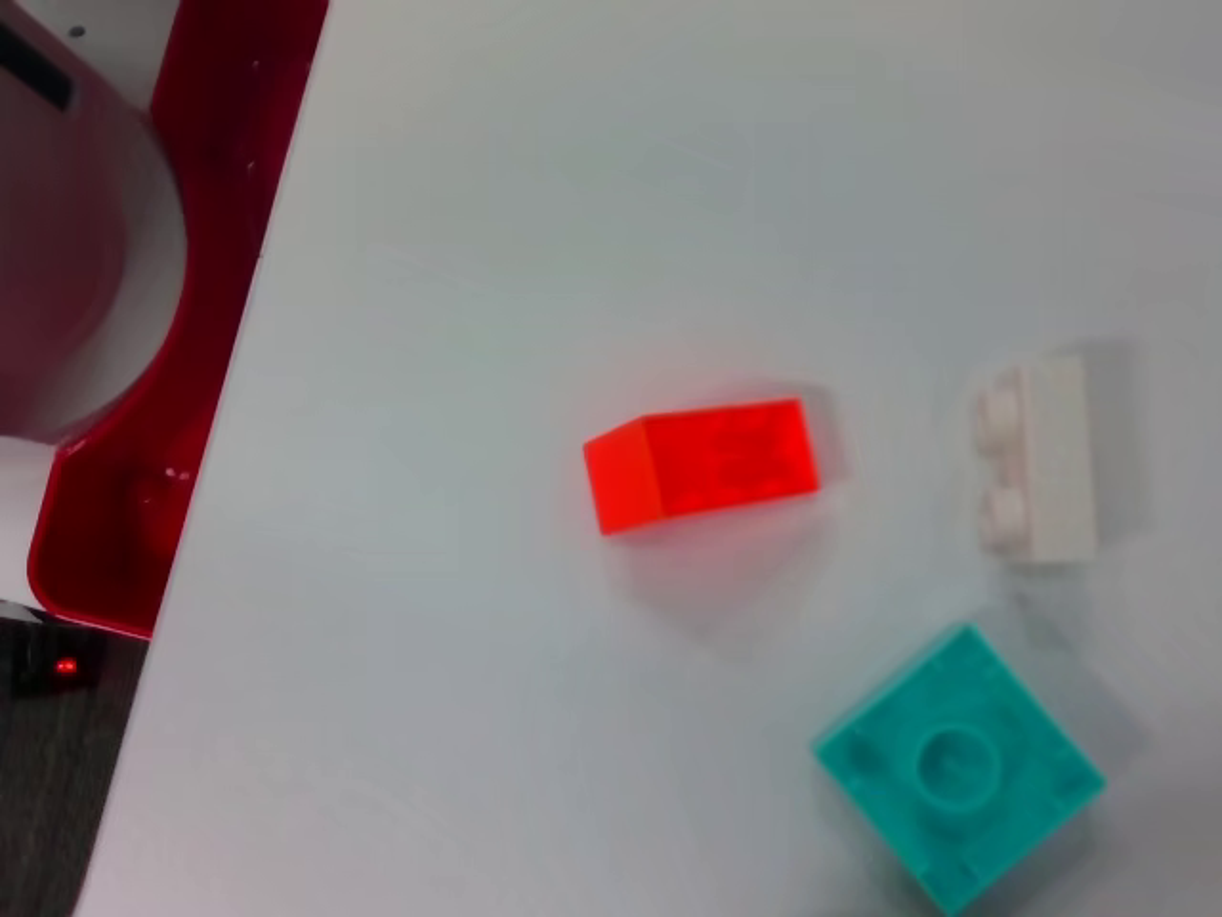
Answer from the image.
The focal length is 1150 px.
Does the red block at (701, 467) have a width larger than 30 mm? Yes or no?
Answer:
No
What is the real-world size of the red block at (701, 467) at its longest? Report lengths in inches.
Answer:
It's 1.4 in long.
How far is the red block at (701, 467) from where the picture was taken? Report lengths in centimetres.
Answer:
About 17.7 cm from the camera.
